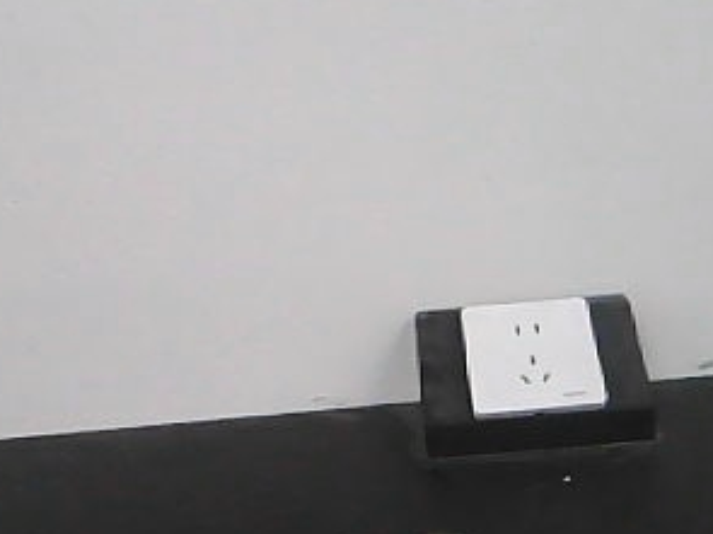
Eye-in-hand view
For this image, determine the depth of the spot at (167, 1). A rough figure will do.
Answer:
Roughly 74cm
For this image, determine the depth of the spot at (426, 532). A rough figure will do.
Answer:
Roughly 67cm
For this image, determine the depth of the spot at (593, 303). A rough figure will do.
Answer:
Roughly 80cm
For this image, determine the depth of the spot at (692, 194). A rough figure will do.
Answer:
Roughly 79cm
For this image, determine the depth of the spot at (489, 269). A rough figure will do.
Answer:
Roughly 81cm
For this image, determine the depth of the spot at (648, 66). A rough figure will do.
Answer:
Roughly 76cm
